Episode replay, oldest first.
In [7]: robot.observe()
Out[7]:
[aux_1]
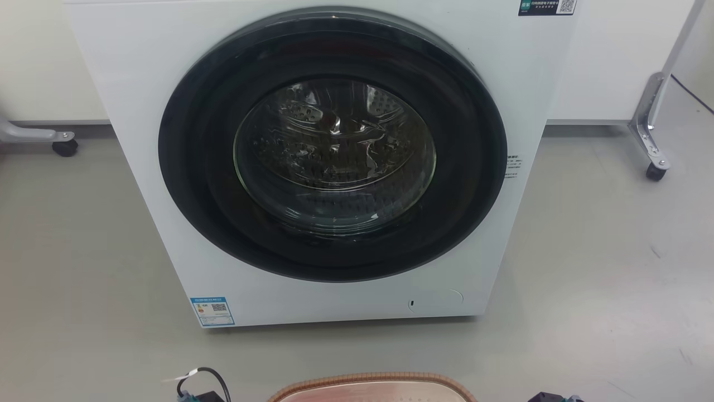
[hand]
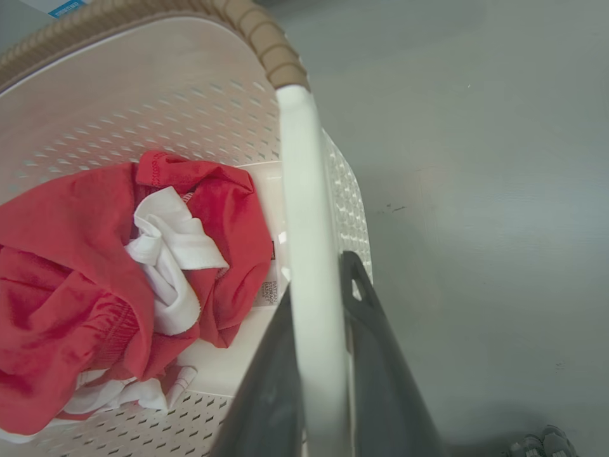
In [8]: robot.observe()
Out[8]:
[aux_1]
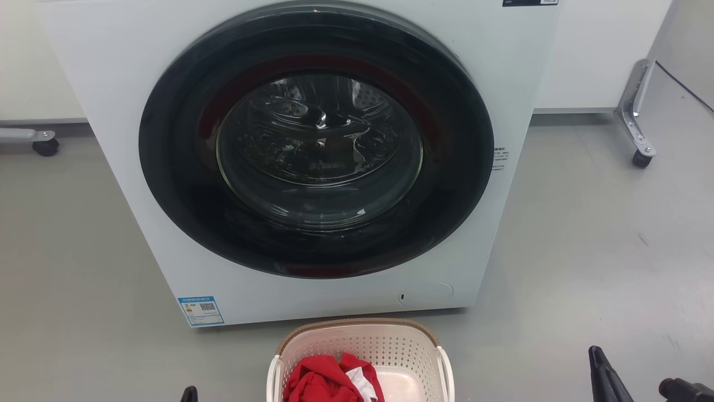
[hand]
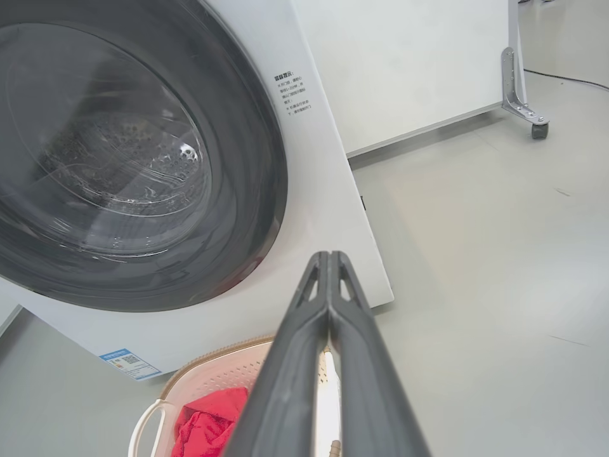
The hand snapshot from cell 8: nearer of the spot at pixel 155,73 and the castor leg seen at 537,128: spot at pixel 155,73
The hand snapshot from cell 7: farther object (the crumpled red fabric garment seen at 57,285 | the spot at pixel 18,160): spot at pixel 18,160
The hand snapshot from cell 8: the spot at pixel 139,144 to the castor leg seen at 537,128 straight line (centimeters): 96.8
